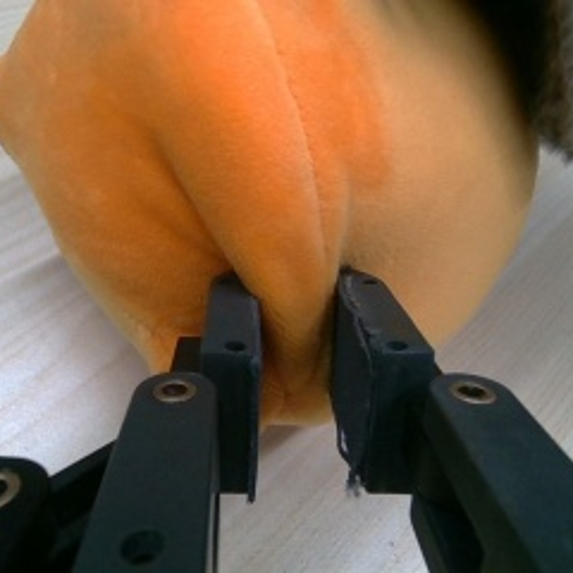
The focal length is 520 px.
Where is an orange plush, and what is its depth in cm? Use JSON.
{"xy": [280, 139], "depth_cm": 8.1}
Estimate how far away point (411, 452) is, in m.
0.077
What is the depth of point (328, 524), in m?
0.135
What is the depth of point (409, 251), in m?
0.102
